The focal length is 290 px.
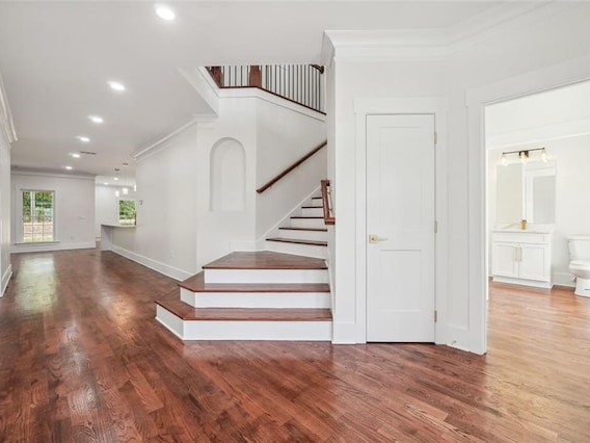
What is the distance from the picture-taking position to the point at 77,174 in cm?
976

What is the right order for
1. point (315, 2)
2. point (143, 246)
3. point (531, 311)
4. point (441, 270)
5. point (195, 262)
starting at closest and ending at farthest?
point (315, 2)
point (441, 270)
point (531, 311)
point (195, 262)
point (143, 246)

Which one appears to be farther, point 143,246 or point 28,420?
point 143,246

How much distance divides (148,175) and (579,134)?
7640 millimetres

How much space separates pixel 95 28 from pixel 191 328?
2.66 m

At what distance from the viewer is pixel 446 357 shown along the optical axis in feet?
7.70

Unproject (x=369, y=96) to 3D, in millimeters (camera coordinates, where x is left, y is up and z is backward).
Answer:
(-663, 1117, -2584)

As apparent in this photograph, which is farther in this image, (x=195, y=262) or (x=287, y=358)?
(x=195, y=262)

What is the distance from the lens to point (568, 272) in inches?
178

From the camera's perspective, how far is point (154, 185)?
5933 millimetres

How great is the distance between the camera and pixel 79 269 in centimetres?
623

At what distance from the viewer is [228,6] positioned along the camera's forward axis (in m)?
2.18

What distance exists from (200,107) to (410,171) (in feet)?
9.77

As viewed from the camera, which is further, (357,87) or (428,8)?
(357,87)

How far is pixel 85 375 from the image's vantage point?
2078mm

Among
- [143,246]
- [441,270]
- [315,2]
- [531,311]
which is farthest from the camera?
[143,246]

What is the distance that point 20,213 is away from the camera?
29.8 ft

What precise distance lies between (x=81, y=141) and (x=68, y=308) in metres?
3.76

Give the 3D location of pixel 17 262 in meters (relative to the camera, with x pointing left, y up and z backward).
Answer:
(6.92, -1.02, -7.21)

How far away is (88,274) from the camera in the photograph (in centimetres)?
577

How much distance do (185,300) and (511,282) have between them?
512 cm

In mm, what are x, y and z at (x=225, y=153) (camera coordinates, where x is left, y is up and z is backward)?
(1108, 1091, -4641)

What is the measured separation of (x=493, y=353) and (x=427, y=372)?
76cm
